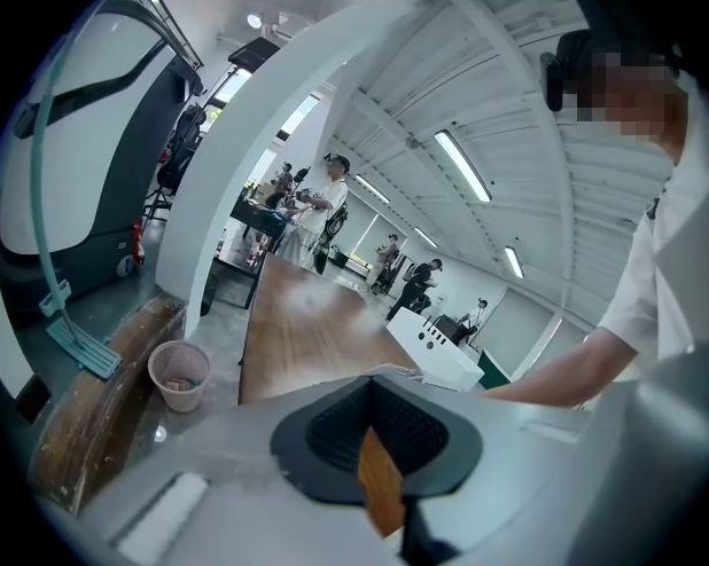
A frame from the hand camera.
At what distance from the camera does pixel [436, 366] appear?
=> 6.4 feet.
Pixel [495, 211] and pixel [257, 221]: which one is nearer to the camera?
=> Pixel [257, 221].
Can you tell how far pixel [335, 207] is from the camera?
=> 5.6 feet.
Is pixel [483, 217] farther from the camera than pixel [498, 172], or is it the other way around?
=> Pixel [483, 217].
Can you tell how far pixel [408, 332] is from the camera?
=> 8.2 feet.
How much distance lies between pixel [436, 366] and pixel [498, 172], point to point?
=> 9.0 feet.
